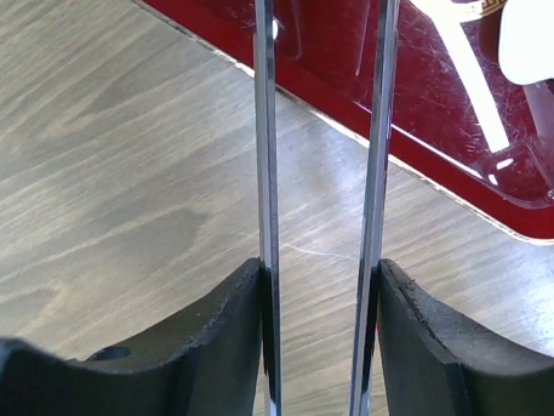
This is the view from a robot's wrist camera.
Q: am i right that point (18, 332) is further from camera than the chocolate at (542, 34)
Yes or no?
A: yes
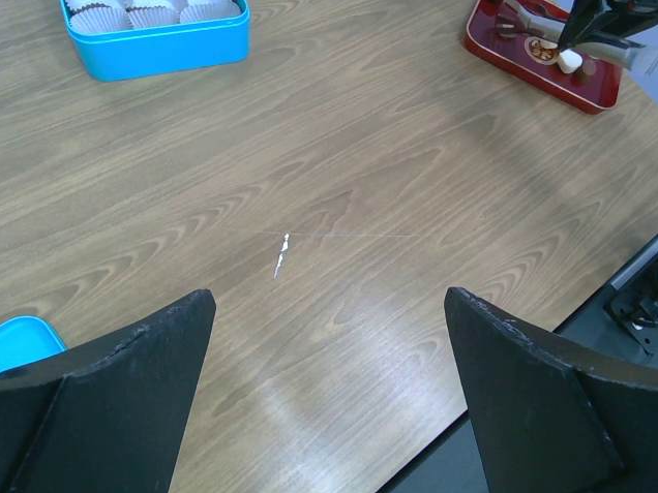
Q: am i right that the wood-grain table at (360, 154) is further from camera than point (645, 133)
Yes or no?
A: no
